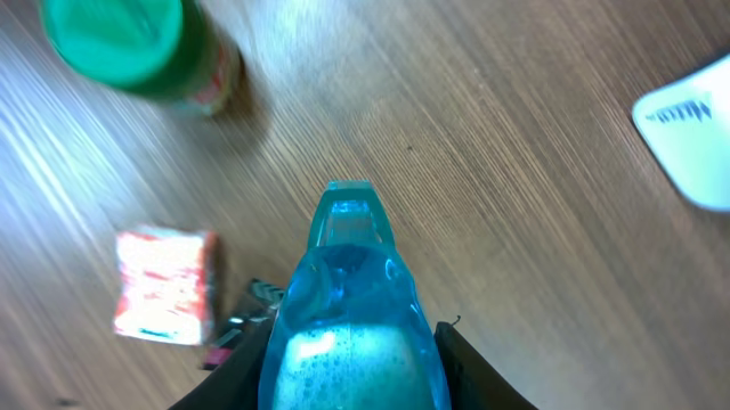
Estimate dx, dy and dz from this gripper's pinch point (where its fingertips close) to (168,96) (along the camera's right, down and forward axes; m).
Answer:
(-0.101, -0.092, 0.098)

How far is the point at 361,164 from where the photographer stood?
25.4 cm

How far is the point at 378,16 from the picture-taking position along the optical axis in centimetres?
24.8

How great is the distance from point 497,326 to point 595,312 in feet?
0.228

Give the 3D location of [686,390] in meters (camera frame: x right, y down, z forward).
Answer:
(0.230, 0.132, 0.260)

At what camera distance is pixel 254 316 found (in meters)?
0.251

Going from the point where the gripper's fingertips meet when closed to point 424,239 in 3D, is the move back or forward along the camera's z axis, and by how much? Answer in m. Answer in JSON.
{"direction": "forward", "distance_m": 0.161}

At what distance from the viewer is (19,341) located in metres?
0.266

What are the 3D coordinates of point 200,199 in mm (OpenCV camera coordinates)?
(-112, -3, 257)

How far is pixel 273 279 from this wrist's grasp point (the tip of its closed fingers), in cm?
17.7

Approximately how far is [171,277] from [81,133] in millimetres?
125

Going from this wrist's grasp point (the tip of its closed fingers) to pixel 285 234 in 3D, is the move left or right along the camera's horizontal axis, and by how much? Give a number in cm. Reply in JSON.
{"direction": "left", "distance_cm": 5.2}

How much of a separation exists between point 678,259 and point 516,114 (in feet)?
0.498

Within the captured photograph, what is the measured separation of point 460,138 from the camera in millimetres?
252

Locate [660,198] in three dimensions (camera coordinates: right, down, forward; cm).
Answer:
(20.6, -0.4, 25.2)

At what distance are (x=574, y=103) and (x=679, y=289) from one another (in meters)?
0.150

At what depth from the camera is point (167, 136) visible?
0.836ft

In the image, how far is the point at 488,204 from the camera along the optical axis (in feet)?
0.834

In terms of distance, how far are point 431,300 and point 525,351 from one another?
76 mm

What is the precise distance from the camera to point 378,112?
0.826 ft

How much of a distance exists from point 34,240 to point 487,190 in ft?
1.055

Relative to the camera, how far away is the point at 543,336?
25.9 cm
